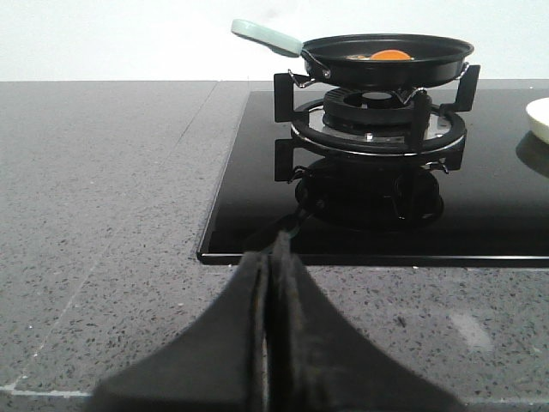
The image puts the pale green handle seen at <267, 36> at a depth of 337 mm.
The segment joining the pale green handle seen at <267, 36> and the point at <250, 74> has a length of 378 mm.
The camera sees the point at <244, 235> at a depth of 269 mm.
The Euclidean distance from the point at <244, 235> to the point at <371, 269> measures 81 mm.
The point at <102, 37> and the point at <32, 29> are 112 mm apart.
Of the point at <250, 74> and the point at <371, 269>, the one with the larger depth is the point at <250, 74>.
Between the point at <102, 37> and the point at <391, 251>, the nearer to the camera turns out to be the point at <391, 251>.
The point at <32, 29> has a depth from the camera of 679 mm.
